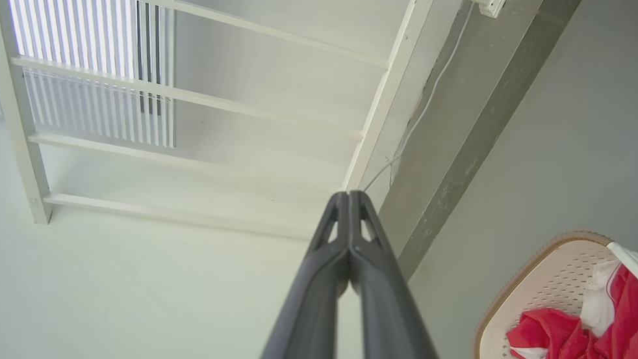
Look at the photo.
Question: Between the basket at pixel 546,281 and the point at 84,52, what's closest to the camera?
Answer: It looks like the basket at pixel 546,281 is nearer.

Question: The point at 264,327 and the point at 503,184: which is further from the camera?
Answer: Farther: the point at 264,327

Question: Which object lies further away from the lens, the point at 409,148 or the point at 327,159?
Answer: The point at 327,159 is farther.

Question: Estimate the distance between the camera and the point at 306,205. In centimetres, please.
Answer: I'd estimate 110 cm.

